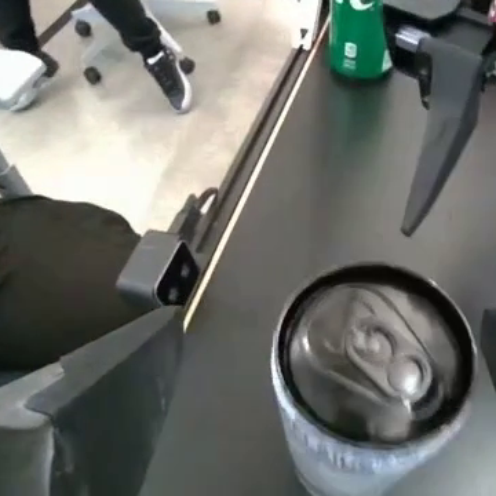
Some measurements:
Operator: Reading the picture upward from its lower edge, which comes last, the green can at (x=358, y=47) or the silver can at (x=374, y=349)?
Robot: the green can
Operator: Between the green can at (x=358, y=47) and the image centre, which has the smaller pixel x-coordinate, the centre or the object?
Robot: the centre
